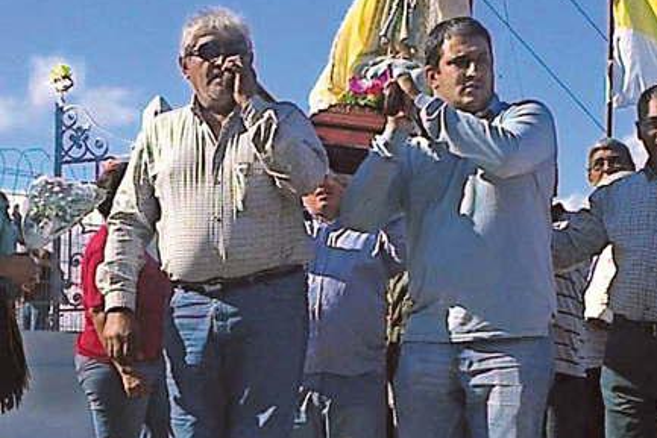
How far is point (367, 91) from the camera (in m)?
7.33
